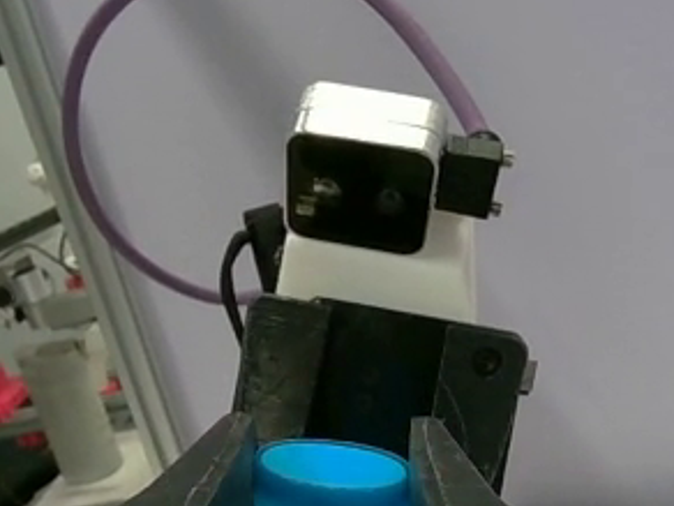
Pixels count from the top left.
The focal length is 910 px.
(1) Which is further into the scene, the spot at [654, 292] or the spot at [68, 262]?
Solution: spot at [68, 262]
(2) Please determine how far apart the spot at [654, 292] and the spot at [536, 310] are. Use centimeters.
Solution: 10.1
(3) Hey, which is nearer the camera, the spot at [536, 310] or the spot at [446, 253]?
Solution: spot at [446, 253]
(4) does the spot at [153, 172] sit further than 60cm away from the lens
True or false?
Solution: True
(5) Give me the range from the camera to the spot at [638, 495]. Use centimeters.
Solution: 82.7
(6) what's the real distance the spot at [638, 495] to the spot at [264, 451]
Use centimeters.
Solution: 77.1
